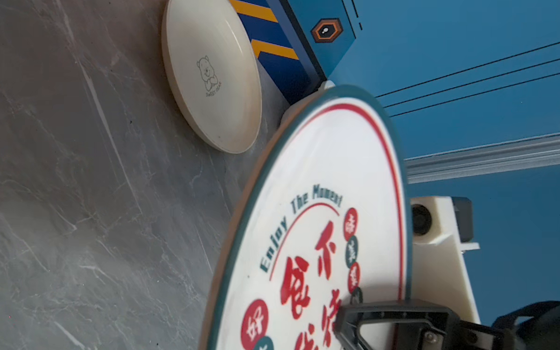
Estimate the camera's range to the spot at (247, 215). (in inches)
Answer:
3.5
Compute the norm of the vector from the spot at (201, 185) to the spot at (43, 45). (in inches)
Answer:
8.1
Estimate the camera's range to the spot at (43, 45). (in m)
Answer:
0.214
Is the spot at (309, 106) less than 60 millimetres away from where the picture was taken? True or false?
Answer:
False
